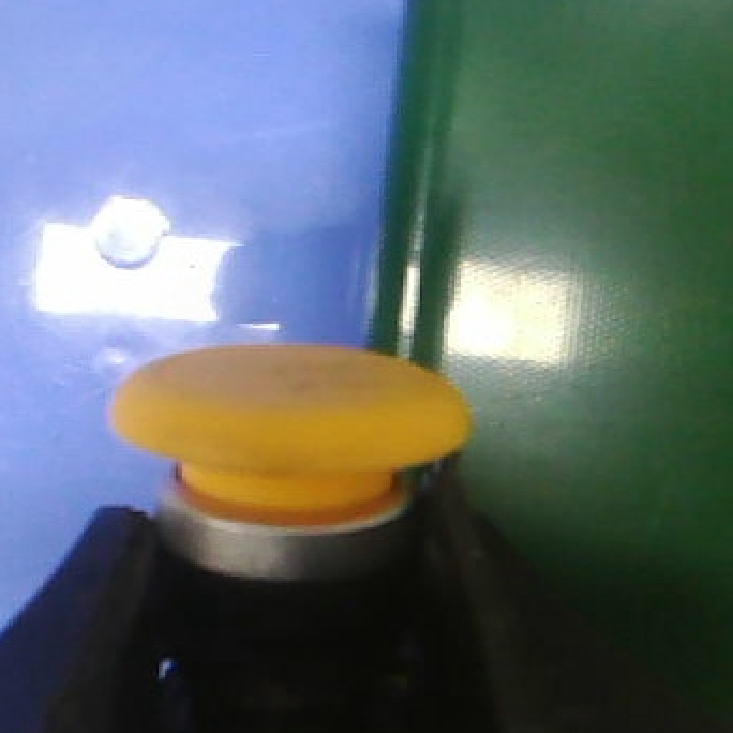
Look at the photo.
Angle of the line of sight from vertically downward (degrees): 3
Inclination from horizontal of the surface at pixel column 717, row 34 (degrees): 2
